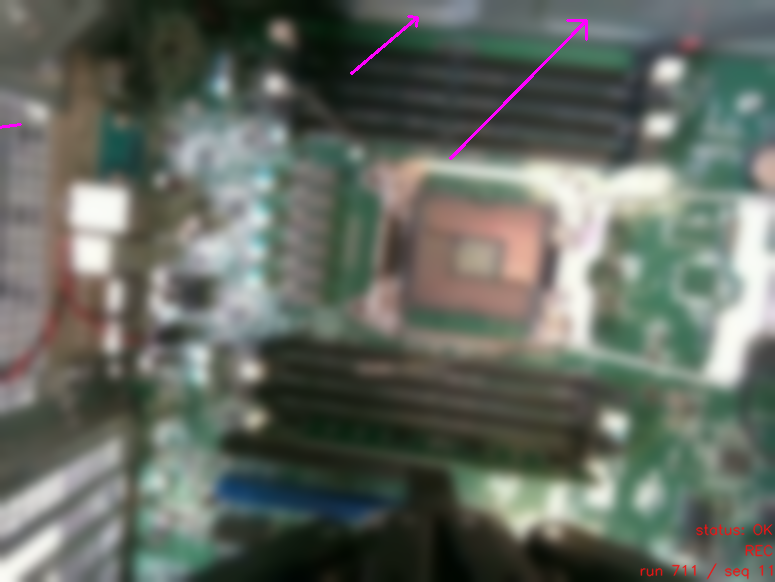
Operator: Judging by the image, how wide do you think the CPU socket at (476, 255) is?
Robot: ~5.8cm
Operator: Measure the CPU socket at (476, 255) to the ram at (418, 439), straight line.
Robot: ~8.2cm
